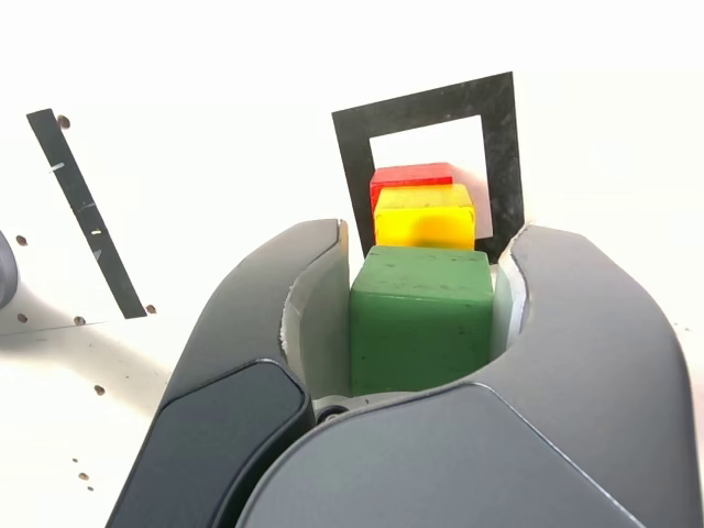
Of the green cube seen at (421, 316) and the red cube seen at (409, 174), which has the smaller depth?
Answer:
The green cube.
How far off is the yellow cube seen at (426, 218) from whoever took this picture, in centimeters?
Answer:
Approximately 17.7 centimetres.
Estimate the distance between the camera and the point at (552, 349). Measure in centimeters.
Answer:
Approximately 6.7 centimetres.
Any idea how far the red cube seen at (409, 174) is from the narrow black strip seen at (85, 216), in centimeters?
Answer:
Approximately 22.3 centimetres.
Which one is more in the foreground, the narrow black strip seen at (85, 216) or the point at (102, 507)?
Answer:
The narrow black strip seen at (85, 216).
